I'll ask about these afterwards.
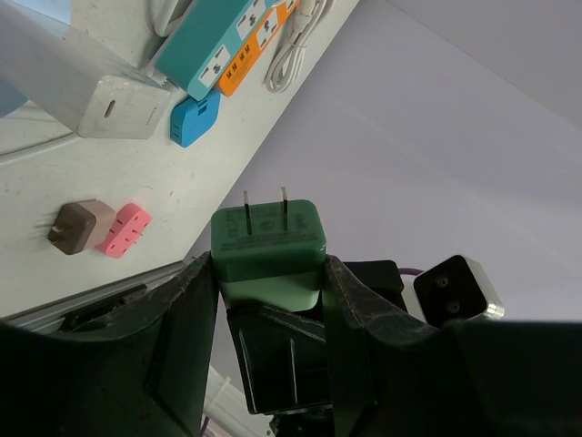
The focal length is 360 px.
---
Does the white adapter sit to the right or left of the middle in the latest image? left
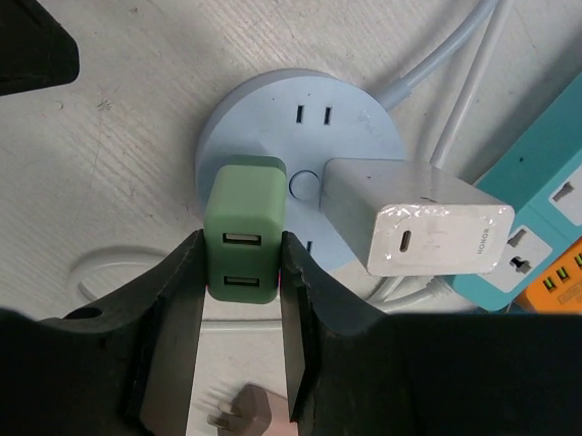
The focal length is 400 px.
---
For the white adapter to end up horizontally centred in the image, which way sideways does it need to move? left
